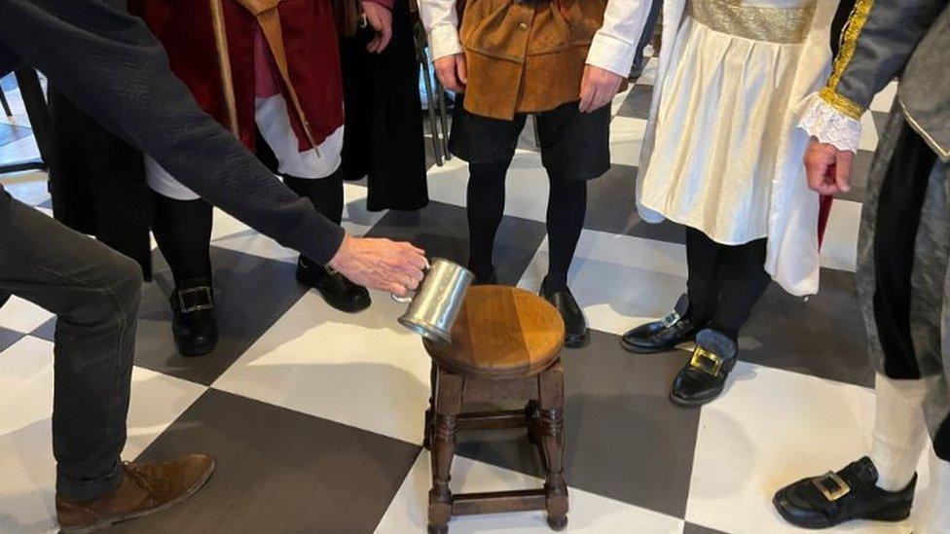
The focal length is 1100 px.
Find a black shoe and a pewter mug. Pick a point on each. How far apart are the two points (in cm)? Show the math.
Black shoe: at (843, 498), depth ≈ 213.3 cm
Pewter mug: at (437, 301), depth ≈ 188.0 cm
Offset across the image ≈ 87.2 cm
Depth offset = 213.3 − 188.0 = 25.3 cm
Straight-line distance = √(offset across the image² + depth offset²) = √(87.2² + 25.3²) = 90.8 cm
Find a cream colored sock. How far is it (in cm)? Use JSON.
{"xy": [897, 431], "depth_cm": 203.1}
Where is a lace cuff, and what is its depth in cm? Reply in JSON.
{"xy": [828, 124], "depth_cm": 190.9}
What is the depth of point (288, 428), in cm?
238.0
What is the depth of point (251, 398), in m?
2.466
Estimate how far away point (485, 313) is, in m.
2.047
